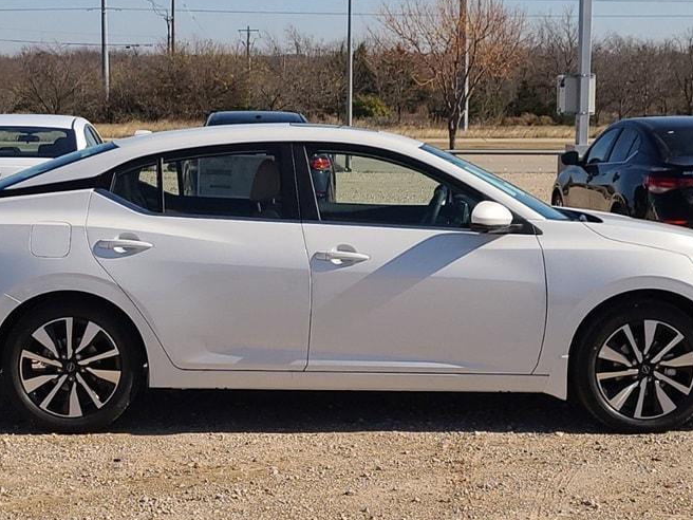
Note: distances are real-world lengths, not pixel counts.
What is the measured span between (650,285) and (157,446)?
2.65 meters

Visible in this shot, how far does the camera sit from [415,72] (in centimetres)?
4494

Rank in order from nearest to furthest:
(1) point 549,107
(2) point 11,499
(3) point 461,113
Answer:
(2) point 11,499
(3) point 461,113
(1) point 549,107

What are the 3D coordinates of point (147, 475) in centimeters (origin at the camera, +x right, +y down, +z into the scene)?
(-93, 100, 601)

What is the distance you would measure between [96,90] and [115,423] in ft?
175

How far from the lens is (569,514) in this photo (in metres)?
5.53

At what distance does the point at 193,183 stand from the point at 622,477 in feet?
8.70

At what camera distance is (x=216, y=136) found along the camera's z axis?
6.94m

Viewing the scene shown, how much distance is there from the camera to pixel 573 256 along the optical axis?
6767 mm

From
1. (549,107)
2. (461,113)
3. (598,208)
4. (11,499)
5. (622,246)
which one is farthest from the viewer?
(549,107)

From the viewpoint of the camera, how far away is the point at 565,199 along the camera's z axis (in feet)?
48.5

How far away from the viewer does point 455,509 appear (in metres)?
5.56

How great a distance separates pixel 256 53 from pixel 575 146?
150 feet

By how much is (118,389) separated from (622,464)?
254cm

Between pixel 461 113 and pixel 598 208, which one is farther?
pixel 461 113

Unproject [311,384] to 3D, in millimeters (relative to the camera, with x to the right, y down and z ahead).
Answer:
(-184, 646, 6769)

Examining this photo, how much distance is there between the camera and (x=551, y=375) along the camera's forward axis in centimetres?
680

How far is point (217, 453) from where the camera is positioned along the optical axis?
21.0ft

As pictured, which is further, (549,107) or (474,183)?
(549,107)

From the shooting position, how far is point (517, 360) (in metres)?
6.78

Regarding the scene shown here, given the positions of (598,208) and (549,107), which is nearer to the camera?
(598,208)

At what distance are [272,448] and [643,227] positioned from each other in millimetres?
2381

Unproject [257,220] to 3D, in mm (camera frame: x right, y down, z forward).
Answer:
(-467, -207, 6803)
